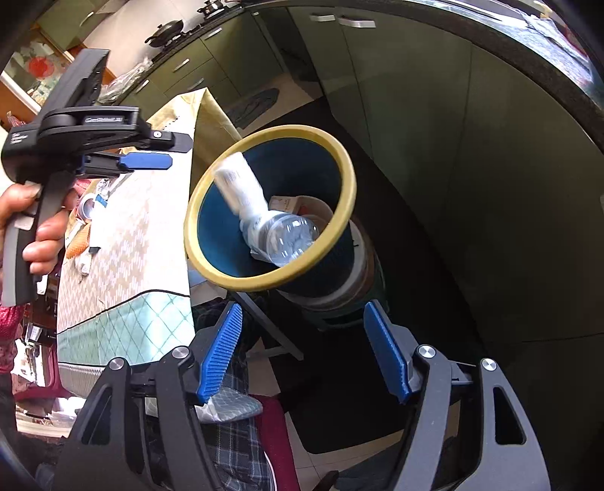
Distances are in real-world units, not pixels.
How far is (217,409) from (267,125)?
1.550 metres

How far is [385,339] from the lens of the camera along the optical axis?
85 mm

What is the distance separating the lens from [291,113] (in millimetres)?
1317

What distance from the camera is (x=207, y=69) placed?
1.244 m

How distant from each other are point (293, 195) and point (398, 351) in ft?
1.175

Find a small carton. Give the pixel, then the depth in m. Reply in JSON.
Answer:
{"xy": [287, 202], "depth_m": 0.393}

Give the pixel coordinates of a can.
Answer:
(87,206)

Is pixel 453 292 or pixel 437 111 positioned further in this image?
pixel 453 292

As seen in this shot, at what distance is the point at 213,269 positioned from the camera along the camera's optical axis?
0.833 feet

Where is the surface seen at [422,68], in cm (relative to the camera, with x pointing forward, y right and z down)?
(26.9, 21.5, -31.5)

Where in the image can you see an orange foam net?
(77,244)

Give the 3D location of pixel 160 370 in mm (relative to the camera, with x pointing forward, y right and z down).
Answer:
(60, -46, 40)

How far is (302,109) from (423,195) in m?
1.047

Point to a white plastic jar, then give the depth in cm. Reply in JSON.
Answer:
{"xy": [240, 187], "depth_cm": 28.4}

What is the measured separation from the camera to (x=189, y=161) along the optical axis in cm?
33.5

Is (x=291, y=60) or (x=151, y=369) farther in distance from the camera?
(x=291, y=60)

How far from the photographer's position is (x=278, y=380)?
0.789 meters

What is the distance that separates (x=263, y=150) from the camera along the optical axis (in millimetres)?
325

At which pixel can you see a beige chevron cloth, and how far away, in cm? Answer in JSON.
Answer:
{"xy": [144, 234], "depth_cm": 25.3}

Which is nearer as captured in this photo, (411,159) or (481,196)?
(481,196)

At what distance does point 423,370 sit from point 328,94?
1131 millimetres

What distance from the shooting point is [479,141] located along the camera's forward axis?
0.259 m

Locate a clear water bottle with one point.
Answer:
(291,236)
